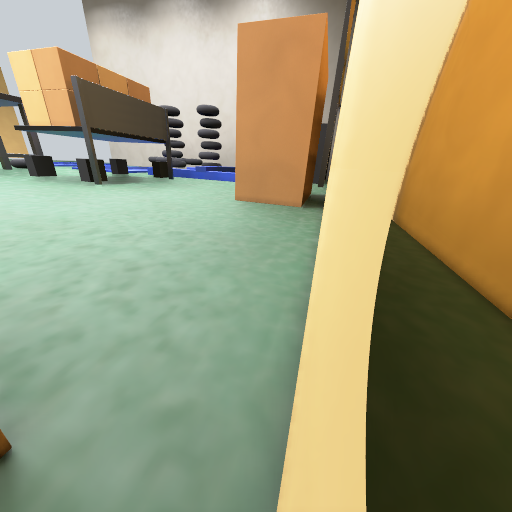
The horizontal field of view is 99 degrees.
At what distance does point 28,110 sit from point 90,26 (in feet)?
19.828

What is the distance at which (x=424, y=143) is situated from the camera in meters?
1.018

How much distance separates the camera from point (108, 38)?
5.485 m

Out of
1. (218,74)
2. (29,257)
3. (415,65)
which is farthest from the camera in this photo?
(218,74)

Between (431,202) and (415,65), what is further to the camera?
(431,202)

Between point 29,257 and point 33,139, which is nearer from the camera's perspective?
point 29,257

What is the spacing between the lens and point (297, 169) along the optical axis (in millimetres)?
1426

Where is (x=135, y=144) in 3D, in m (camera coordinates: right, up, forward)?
(-3.533, 3.269, 6.331)

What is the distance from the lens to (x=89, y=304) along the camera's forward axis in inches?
16.19

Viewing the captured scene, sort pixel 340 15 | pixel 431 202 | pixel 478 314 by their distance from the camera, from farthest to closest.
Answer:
pixel 340 15 → pixel 431 202 → pixel 478 314

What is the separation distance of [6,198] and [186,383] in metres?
1.747

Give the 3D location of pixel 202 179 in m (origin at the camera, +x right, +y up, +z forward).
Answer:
(-0.812, 1.161, 3.277)

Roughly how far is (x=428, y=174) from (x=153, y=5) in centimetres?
736.8

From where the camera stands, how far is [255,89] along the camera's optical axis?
52.53 inches

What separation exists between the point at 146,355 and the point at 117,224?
0.771 metres

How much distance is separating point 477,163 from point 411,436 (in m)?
0.770

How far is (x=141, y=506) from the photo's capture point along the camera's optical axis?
177mm

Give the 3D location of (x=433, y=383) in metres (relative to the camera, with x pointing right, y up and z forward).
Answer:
(0.243, -0.174, 0.296)

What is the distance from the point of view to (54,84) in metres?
1.854

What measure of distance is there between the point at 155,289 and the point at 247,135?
52.01 inches

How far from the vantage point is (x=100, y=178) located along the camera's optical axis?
2038 millimetres

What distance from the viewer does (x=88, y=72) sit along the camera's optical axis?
197.0 cm

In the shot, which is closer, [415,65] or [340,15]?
[415,65]
